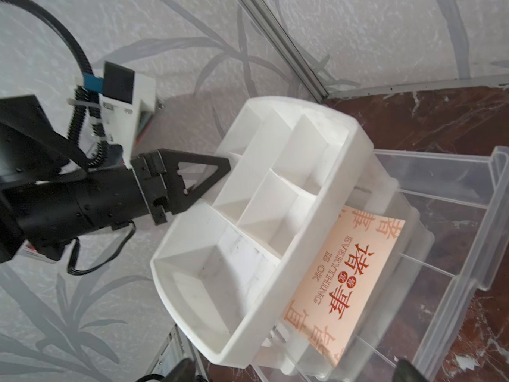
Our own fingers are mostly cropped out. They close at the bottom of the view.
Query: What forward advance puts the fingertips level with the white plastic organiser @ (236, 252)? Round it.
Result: Approx. 8 in
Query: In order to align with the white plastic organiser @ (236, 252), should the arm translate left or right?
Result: Left
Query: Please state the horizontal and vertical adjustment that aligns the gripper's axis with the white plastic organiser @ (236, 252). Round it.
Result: Left 3 in / down 3 in
